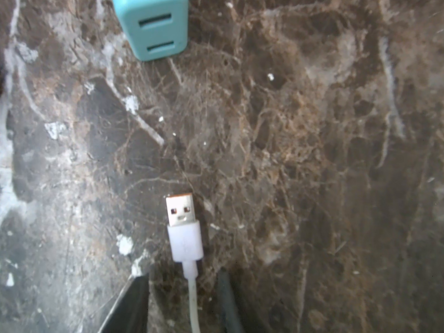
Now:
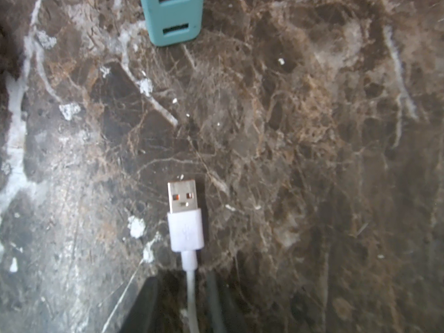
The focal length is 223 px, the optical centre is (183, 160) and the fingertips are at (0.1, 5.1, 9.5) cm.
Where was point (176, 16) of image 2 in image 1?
[159, 36]
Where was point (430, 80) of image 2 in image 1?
[422, 97]
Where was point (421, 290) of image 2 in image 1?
[391, 303]
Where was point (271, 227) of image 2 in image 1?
[253, 244]
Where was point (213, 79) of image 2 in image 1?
[200, 96]
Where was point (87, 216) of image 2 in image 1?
[77, 235]
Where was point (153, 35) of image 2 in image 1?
[137, 52]
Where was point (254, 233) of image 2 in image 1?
[236, 250]
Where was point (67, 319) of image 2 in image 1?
[62, 328]
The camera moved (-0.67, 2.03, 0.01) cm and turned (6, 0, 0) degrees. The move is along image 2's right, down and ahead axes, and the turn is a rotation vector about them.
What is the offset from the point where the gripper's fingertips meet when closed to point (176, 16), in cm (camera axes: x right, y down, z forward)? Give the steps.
In image 1: (159, 36)
Lens distortion: small
With the camera's turn undone = (159, 36) rotated by (-6, 0, 0) degrees = (160, 65)
Disparity in y = 65 - 16 = 49 px
Pixels from centre = 65 - 160 = -95 px
Depth = (focal length * move down - pixels from centre * move ahead) / disparity = (223 * 2.03 - (-95) * 0.01) / 49 = (452.69 - (-0.95)) / 49 = 453.64 / 49 = 9.3 cm
Right of the camera ≈ -0.3 cm
Down from the camera ≈ -5.6 cm
From the fingertips = (right, down, depth) - fingertips = (-0.3, -5.6, 9.3) - (0.1, 5.1, 9.5) = (-0.4, -10.7, -0.2) cm
Between the fingers? no
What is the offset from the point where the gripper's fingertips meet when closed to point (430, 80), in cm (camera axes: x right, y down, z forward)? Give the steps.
In image 1: (422, 97)
Lens distortion: small
With the camera's turn undone = (422, 97) rotated by (-6, 0, 0) degrees = (416, 122)
Disparity in y = 122 - 80 = 42 px
Pixels from centre = 122 - 160 = -38 px
Depth = (focal length * move down - pixels from centre * move ahead) / disparity = (223 * 2.03 - (-38) * 0.01) / 42 = (452.69 - (-0.38)) / 42 = 453.07 / 42 = 10.8 cm
Right of the camera ≈ 12.0 cm
Down from the camera ≈ -3.6 cm
From the fingertips = (right, down, depth) - fingertips = (12.0, -3.6, 10.8) - (0.1, 5.1, 9.5) = (11.9, -8.7, 1.3) cm
Between the fingers? no
